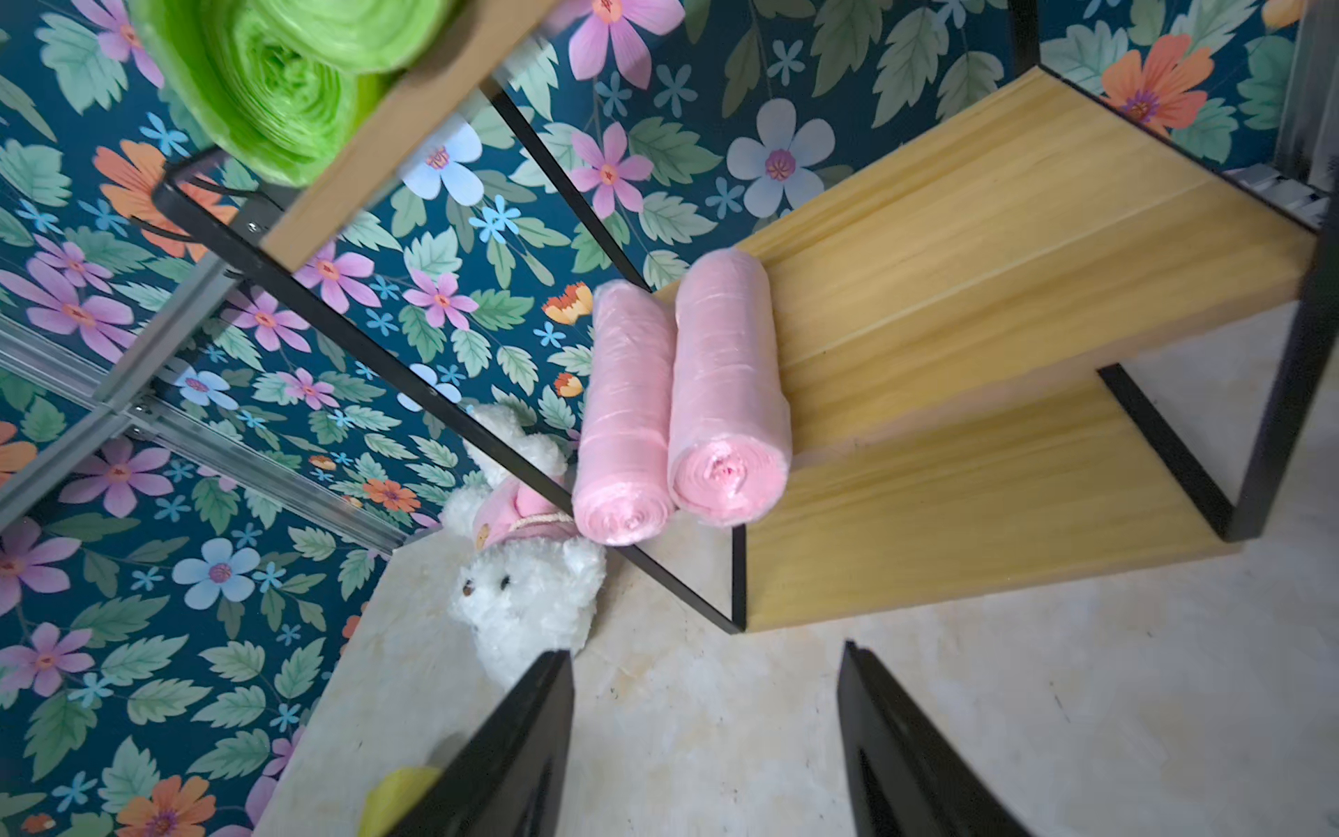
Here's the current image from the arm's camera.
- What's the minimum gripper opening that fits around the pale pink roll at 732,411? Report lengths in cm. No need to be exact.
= 4
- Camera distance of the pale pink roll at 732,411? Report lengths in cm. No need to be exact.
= 18
